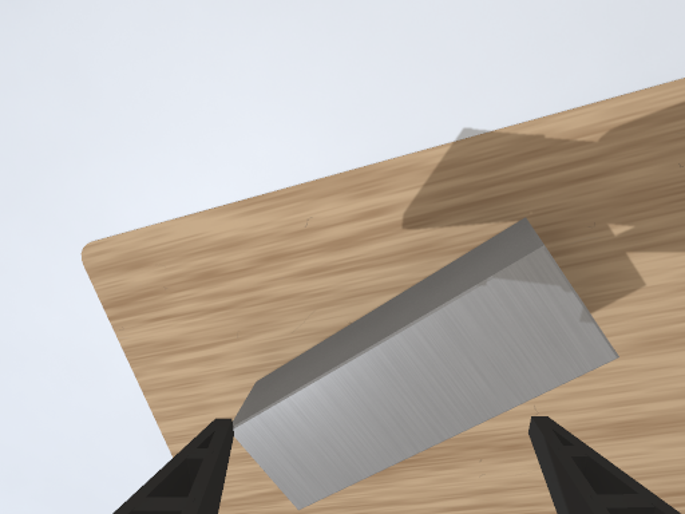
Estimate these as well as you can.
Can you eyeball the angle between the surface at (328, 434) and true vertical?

90 deg

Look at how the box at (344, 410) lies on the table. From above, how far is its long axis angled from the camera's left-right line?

37 deg

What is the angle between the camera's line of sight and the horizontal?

68 deg

